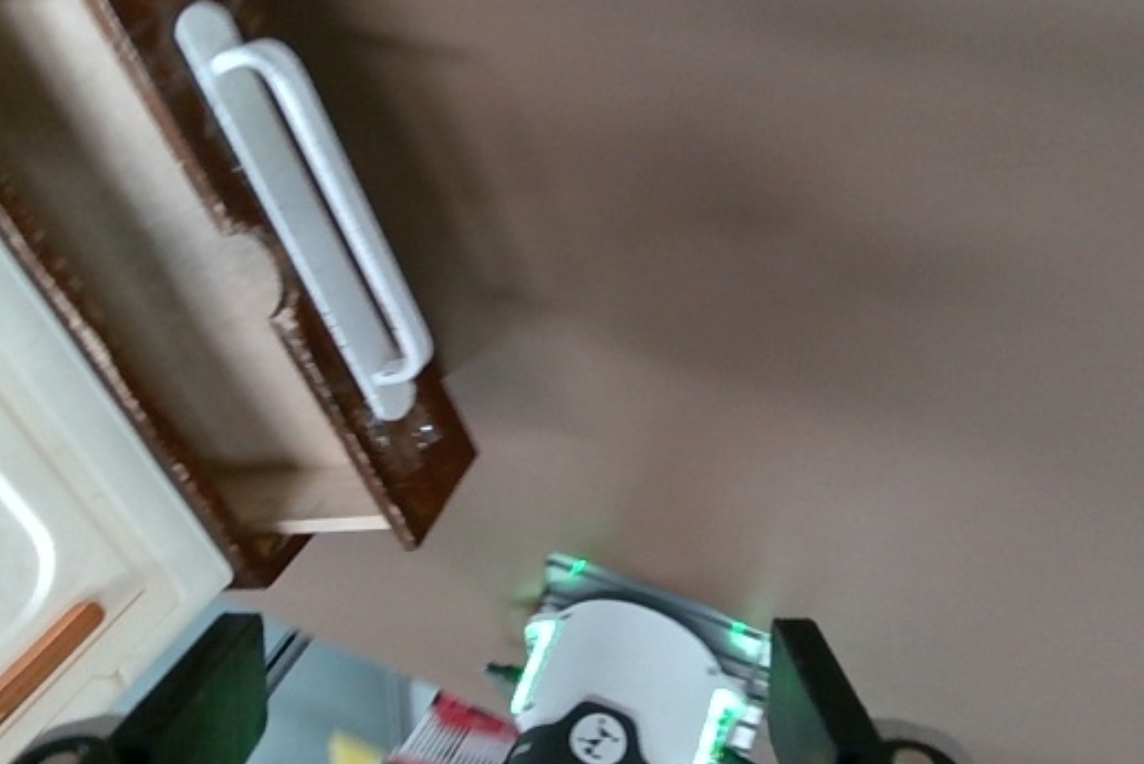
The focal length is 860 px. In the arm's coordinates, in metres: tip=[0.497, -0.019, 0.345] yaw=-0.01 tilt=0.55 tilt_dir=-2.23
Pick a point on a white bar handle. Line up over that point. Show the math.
White bar handle: at (315, 213)
Where the gripper would land: (779, 60)
Error right in the image ≈ -0.187 m
Error up in the image ≈ -0.049 m
Image right, in the arm's axes = (cos(yaw), sin(yaw)) = (cos(-0.01), sin(-0.01)) = (1.000, -0.010)
Image up, in the arm's axes = (-sin(yaw), cos(yaw)) = (0.010, 1.000)
Move = error right × image right + error up × image up = -0.187 × (1.000, -0.010) + (-0.049) × (0.010, 1.000) = (-0.187, -0.047) m
New position = tip + move = (0.497, -0.019) + (-0.187, -0.047) = (0.310, -0.066) m
Distance to move = √((-0.187)² + (-0.047)²) = 0.193 m
Lined up before the move (within 0.02 m)? 0.193 ≥ 0.02, so no
